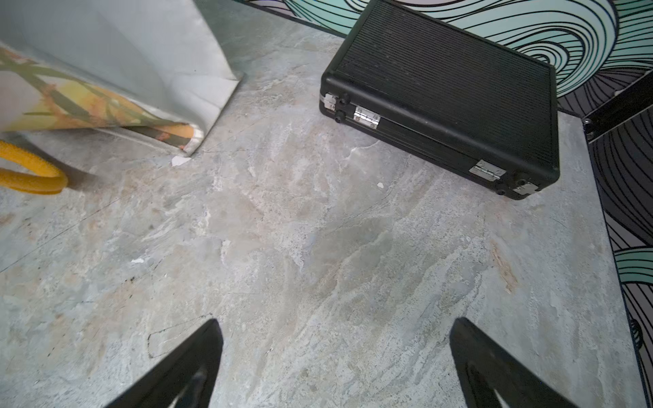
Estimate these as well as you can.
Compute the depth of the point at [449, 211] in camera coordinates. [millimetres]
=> 299 millimetres
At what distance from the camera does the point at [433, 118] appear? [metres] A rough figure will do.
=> 0.27 metres
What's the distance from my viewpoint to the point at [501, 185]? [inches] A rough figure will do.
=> 12 inches
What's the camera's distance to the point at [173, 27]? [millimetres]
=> 231 millimetres
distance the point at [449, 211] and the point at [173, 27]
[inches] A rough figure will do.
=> 14 inches
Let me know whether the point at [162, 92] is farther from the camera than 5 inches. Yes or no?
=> Yes
